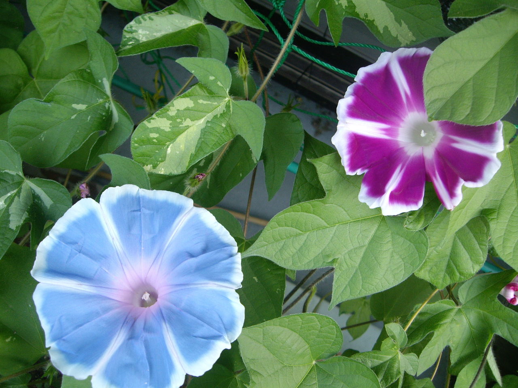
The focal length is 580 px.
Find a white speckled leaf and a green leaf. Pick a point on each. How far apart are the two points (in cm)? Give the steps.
White speckled leaf: pixel (181, 134), depth: about 35.6 cm
Green leaf: pixel (342, 238), depth: about 35.8 cm
Difference in the image plane: about 11.7 cm
Depth difference = 35.8 - 35.6 = 0.2 cm
Distance = sqrt(difference in the image plane^2 + depth difference^2) = sqrt(11.7^2 + 0.2^2) = 11.7 cm
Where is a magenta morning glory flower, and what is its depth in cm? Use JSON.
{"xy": [408, 139], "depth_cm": 35.2}
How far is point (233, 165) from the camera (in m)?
0.437
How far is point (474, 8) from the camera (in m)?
0.301
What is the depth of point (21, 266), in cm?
39.4
